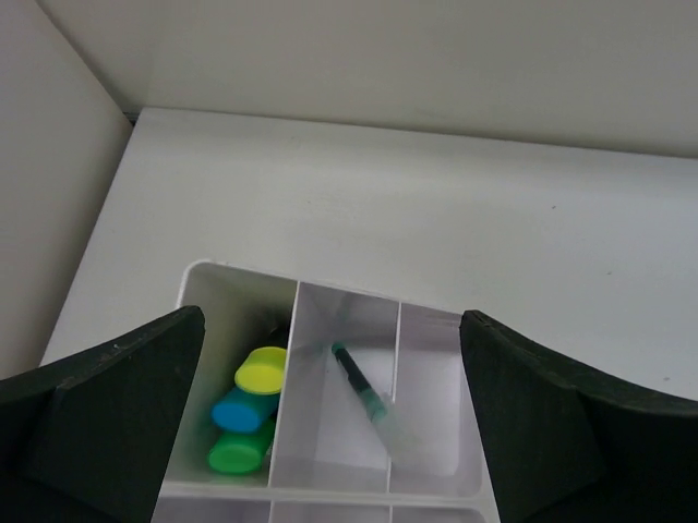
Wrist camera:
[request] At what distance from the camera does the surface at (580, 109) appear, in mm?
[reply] 311 millimeters, roughly.
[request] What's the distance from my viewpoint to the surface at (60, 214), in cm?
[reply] 35.0 centimeters.
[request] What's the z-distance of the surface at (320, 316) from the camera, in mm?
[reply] Estimated at 240 millimeters.
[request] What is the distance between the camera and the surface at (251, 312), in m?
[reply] The depth is 0.248 meters.
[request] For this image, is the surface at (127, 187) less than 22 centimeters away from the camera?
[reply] no
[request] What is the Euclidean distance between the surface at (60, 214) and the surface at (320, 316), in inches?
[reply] Close to 10.2 inches.
